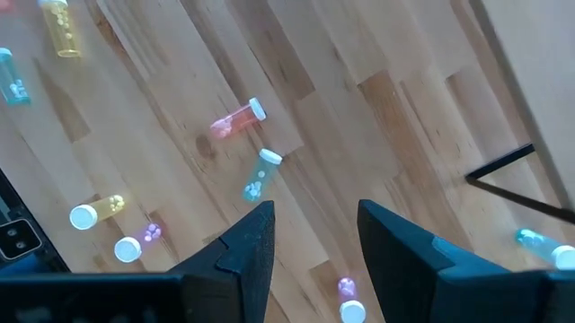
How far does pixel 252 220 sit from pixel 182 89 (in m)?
0.31

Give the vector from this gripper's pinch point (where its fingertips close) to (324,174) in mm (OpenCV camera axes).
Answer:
(28, -4, 249)

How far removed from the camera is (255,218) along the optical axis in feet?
0.29

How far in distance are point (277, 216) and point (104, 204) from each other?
0.686 ft

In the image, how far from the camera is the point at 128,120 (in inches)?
14.16

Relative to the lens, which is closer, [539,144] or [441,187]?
[539,144]

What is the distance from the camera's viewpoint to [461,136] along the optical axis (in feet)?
1.14

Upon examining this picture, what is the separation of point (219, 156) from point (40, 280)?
33.2cm

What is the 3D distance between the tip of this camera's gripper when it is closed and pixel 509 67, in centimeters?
18.2

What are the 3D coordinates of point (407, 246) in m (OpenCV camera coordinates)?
(0.028, 0.020, 0.070)

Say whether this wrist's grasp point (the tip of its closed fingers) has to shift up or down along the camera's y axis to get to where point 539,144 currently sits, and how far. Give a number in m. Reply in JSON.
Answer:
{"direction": "up", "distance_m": 0.032}

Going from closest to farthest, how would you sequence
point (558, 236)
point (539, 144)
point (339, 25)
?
point (539, 144) < point (339, 25) < point (558, 236)

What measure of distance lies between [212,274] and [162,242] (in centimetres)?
36.6

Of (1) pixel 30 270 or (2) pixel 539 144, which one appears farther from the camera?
(1) pixel 30 270

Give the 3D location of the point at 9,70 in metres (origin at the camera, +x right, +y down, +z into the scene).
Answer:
(-0.347, -0.112, 0.352)

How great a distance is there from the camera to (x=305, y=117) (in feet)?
1.15

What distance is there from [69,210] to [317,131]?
338mm

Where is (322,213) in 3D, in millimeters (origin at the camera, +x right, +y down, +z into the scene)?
(37, 63, 364)

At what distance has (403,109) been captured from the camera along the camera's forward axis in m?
0.34

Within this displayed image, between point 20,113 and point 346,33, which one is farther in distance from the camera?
point 20,113

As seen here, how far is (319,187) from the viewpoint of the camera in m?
0.36

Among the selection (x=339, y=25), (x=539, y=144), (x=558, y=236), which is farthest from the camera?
(x=558, y=236)

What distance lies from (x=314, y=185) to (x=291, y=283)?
134mm

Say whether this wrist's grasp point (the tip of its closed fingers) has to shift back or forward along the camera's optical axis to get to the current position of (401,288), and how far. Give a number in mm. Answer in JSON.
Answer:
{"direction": "back", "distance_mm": 35}

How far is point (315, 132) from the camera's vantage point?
35.2cm

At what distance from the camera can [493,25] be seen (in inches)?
7.58

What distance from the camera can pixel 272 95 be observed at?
349 mm
